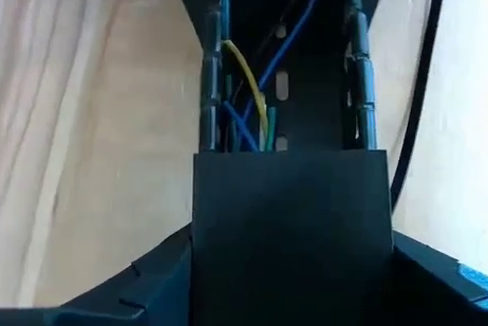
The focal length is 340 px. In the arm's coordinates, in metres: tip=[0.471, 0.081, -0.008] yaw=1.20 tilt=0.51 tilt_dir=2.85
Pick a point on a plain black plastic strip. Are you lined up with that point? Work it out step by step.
Plain black plastic strip: at (433, 20)
Spot straight below the gripper: (295, 240)
Error right in the picture: about 0.060 m
Error up in the picture: about 0.089 m
Picture right, in the arm's axes = (cos(yaw), sin(yaw)) = (cos(1.20), sin(1.20)) = (0.362, 0.932)
Picture up, in the arm's axes = (-sin(yaw), cos(yaw)) = (-0.932, 0.362)
Move = error right * picture right + error up * picture up = 0.060 * (0.362, 0.932) + 0.089 * (-0.932, 0.362) = (-0.061, 0.088) m
Goal = tip + move = (0.471, 0.081) + (-0.061, 0.088) = (0.410, 0.169) m
Length of the move = sqrt((-0.061)^2 + 0.088^2) = 0.107 m
Lined up (within 0.02 m)? 0.107 >= 0.02, so no
